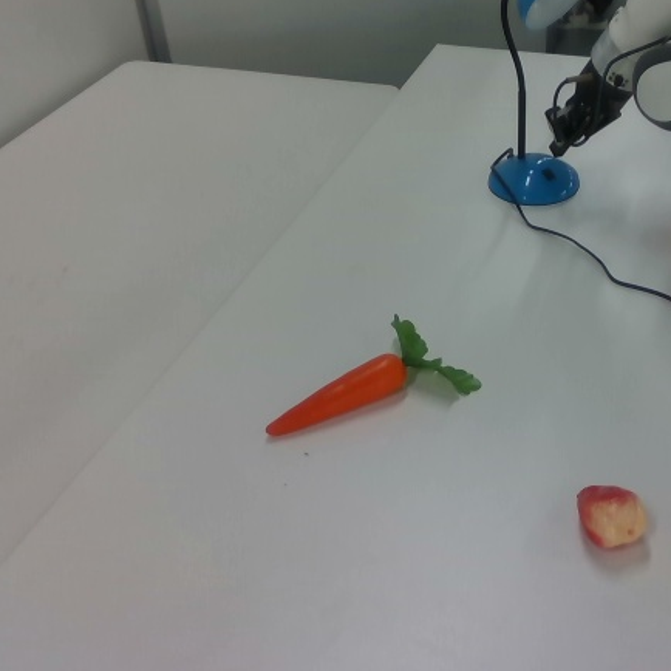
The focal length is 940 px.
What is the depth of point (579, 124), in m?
1.30
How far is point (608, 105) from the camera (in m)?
1.25
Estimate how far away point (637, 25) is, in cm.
113.8
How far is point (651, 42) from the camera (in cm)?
114.7
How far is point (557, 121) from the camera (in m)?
1.28
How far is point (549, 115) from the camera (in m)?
1.28
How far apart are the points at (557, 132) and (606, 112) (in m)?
0.08
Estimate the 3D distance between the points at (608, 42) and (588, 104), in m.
0.10
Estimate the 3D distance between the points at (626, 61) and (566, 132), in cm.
17.9
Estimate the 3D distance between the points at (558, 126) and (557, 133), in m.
0.02
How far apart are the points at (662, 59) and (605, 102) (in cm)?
18.7
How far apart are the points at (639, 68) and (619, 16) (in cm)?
12.0
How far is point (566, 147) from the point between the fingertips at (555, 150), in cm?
2.4
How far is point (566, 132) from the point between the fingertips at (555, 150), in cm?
5.2
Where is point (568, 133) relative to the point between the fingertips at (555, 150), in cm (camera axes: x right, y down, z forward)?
1.0, -1.5, -5.5
